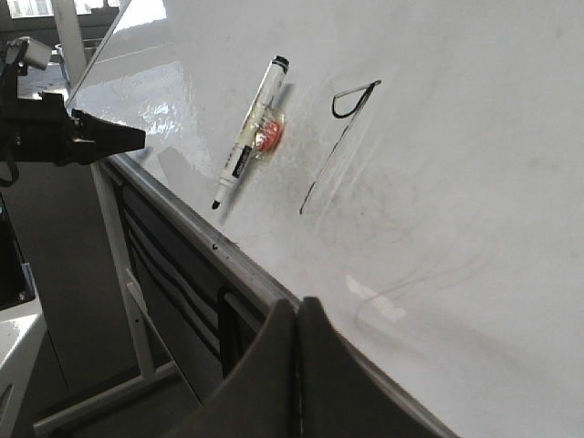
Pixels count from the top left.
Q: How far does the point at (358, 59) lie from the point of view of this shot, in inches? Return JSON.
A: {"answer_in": 13.4}
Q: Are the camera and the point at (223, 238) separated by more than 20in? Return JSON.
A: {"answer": false}
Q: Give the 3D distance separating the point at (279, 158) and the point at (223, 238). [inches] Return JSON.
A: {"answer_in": 3.2}
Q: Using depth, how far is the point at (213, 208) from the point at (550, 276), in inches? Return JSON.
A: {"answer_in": 9.8}
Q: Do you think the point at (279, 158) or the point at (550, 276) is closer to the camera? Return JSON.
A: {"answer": "point at (550, 276)"}
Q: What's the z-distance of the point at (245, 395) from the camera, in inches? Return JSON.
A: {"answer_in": 2.8}
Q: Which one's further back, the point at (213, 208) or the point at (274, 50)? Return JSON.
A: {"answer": "point at (274, 50)"}
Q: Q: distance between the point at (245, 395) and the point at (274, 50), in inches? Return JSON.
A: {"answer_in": 15.8}
